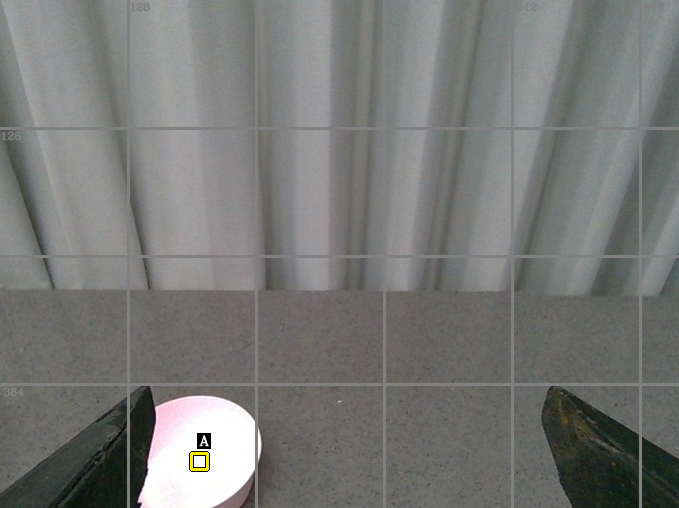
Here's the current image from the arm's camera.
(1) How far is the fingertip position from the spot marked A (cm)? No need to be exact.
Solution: 38 cm
